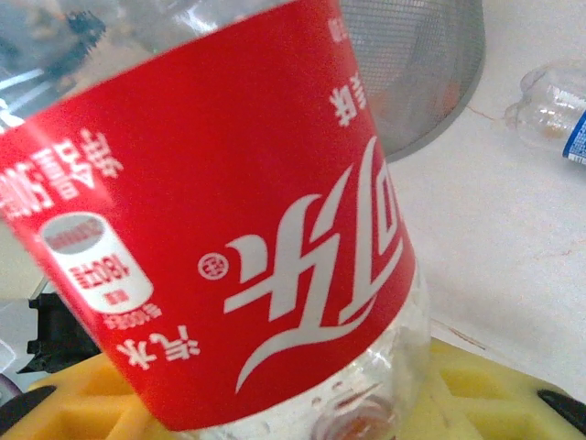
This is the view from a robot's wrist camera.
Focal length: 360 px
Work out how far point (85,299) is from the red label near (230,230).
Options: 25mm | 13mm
25mm
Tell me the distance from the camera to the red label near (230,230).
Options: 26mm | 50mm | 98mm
50mm
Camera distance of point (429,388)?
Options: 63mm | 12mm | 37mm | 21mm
63mm
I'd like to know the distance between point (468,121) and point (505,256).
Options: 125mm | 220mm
125mm
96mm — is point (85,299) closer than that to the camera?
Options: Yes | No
Yes
